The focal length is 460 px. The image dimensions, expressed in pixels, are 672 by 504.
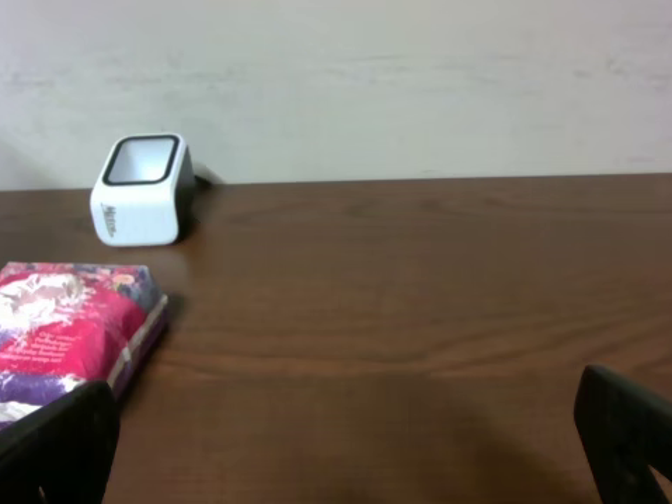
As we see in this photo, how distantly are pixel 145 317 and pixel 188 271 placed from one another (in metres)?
0.116

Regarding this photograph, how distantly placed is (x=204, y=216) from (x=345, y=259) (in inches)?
7.64

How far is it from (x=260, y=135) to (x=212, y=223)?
0.134 m

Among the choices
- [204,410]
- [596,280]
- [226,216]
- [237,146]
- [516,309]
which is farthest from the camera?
[237,146]

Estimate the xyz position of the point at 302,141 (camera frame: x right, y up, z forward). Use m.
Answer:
(-0.043, 0.141, 0.579)

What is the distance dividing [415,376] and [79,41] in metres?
0.522

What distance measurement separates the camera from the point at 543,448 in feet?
0.882

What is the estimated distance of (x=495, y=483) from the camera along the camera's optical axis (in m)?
0.252

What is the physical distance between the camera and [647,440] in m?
0.076

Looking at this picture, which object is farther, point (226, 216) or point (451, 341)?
point (226, 216)

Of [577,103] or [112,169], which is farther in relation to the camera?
[577,103]

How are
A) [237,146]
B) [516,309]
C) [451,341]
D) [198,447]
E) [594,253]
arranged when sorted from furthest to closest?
[237,146] → [594,253] → [516,309] → [451,341] → [198,447]

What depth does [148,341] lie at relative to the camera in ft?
1.102

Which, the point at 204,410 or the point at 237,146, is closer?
the point at 204,410

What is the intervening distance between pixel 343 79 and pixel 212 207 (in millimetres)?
221

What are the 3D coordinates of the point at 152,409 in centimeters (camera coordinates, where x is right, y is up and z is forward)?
(-12.3, -10.6, 30.5)

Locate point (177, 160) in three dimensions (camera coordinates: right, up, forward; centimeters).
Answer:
(-16.7, 9.6, 48.0)

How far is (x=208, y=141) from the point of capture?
0.581 meters

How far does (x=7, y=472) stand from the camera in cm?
6.4

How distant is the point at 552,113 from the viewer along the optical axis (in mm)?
555

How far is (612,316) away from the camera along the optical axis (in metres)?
0.366

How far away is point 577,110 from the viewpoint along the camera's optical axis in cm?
55.3
